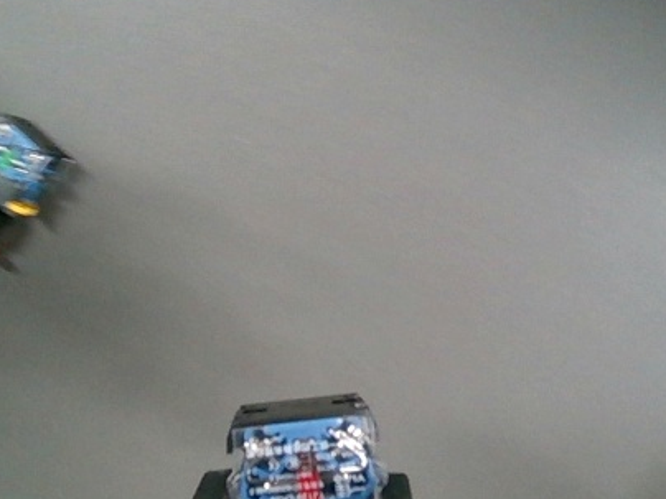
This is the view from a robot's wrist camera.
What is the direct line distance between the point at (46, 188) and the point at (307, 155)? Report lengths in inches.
5.9
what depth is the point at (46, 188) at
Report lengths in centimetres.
36.4
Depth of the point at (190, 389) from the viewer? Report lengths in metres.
0.372
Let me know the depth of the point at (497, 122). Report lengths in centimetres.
33.9
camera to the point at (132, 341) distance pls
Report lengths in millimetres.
372
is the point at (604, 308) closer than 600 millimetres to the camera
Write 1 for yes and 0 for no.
1
